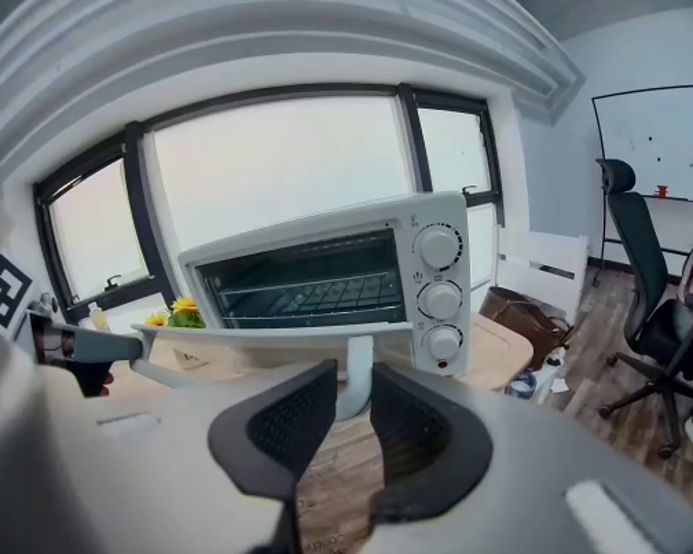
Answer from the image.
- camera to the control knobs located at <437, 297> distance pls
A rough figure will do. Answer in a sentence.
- Along the camera's viewing axis, the control knobs located at <437, 297> is 21 cm out.
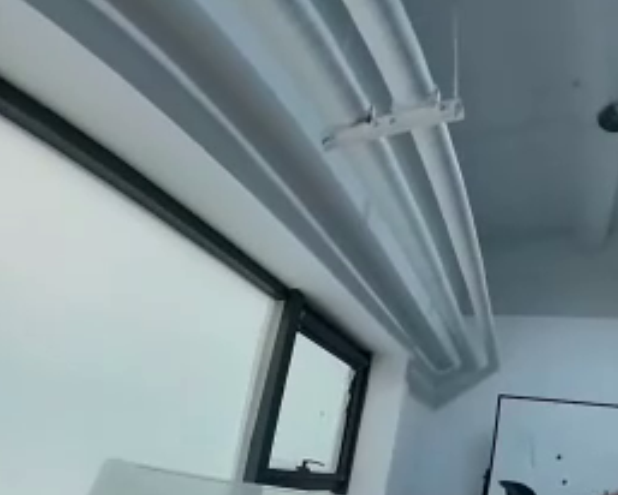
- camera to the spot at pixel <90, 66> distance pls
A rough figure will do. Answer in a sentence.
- Along the camera's viewing axis, the spot at pixel <90, 66> is 80 cm out.
